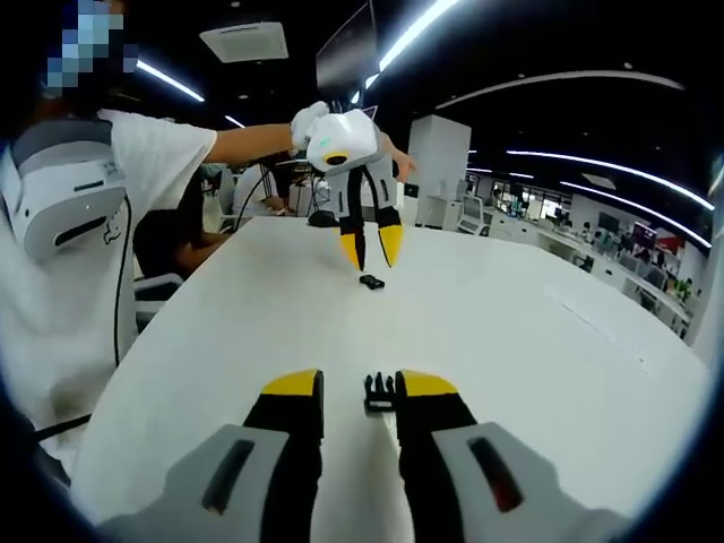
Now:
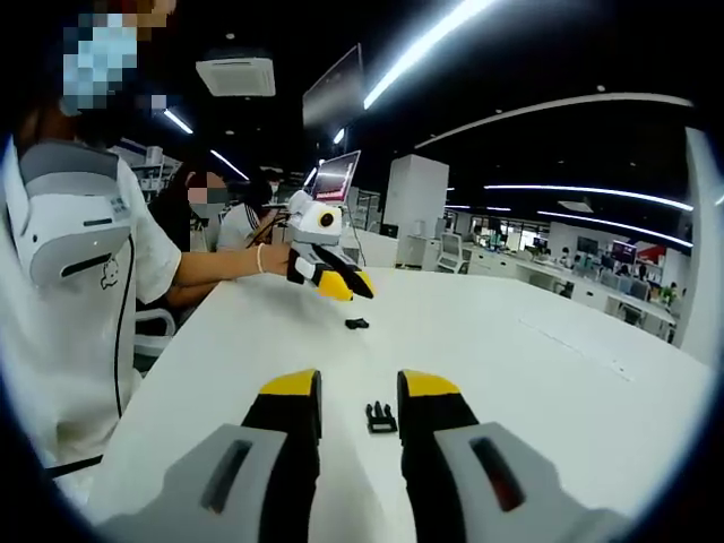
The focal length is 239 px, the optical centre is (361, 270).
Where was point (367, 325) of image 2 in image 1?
[381, 284]
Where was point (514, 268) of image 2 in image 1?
[535, 236]
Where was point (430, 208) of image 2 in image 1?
[451, 170]
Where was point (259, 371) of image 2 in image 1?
[260, 338]
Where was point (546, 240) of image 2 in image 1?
[568, 212]
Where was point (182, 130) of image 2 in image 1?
[194, 99]
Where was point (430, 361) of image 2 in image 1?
[443, 330]
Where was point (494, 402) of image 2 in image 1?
[508, 382]
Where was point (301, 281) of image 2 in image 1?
moved
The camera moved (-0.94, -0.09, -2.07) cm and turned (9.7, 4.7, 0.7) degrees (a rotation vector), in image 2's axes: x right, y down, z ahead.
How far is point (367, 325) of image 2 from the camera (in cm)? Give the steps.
In image 1: (381, 284)
Lens distortion: small
With the camera's turn undone = (381, 284) rotated by (-9.7, -4.7, -0.7) degrees = (362, 325)
Disparity in x = 362 − 367 = -5 px, too small to triangulate
Depth ≈ 33.0 cm
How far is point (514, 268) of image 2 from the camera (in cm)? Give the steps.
In image 1: (535, 236)
Lens distortion: too large to triangulate
Depth ≈ 240.0 cm
